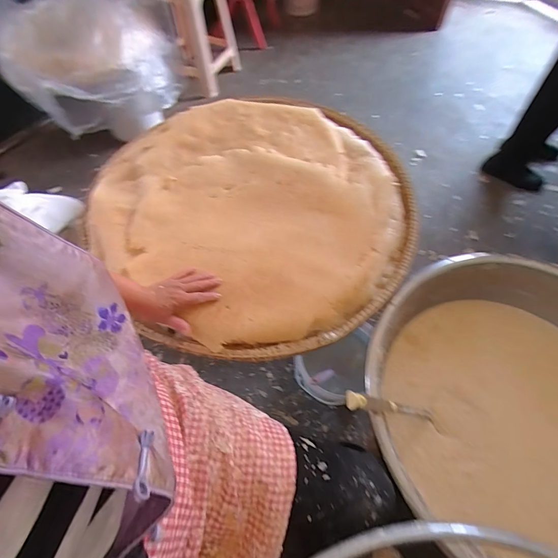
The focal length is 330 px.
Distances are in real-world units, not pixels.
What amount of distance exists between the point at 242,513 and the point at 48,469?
0.331 metres

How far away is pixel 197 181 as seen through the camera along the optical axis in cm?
83.8

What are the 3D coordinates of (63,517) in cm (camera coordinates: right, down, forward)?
(-14.0, 15.5, 21.2)

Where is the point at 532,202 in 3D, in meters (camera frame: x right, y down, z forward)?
(0.970, -0.292, 1.249)

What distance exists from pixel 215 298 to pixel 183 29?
2.214 m

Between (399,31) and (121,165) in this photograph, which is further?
(399,31)

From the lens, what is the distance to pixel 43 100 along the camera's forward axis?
3.942 ft

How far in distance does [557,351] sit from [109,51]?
174.8 centimetres

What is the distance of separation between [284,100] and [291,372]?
825 millimetres

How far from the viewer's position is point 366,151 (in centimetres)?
86.7

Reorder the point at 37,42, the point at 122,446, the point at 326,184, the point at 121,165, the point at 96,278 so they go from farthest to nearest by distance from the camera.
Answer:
the point at 37,42 → the point at 121,165 → the point at 326,184 → the point at 96,278 → the point at 122,446

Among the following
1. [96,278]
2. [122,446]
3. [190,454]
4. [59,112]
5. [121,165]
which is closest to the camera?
[122,446]

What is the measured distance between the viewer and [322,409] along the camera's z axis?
953 mm

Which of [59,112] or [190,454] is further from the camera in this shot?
[59,112]

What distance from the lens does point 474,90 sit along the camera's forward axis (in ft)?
4.969

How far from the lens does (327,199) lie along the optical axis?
0.762m

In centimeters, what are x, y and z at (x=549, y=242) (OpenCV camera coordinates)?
(96.7, -13.0, 116.8)

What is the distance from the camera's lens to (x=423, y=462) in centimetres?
62.3

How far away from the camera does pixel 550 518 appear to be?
57.8 centimetres

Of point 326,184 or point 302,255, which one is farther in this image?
point 326,184

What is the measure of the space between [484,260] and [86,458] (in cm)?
77.0

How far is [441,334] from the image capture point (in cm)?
73.7

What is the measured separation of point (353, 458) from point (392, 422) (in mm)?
200
